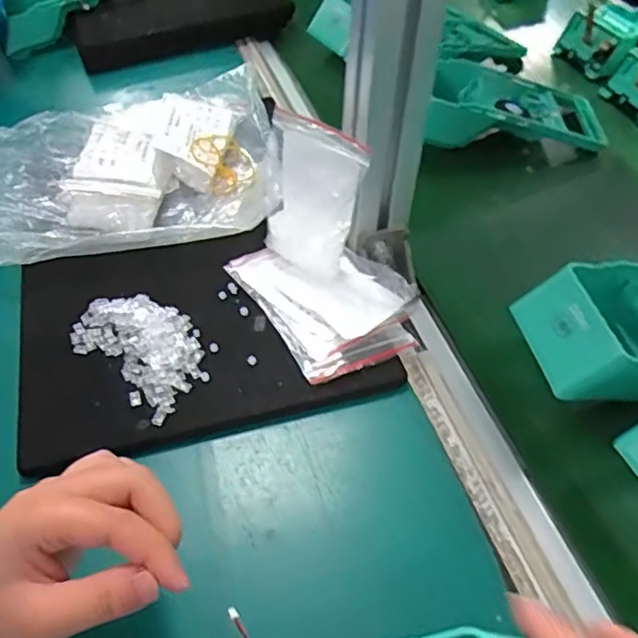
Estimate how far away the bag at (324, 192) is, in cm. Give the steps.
Edges: (317, 120), (317, 276)
Physical span ≈ 10.7 cm
Apparent span = 276 - 120 = 156 px
Focal length ≈ 610 px
Depth = focal length · physical span / apparent span = 610 · 10.7 / 156 = 41.8 cm
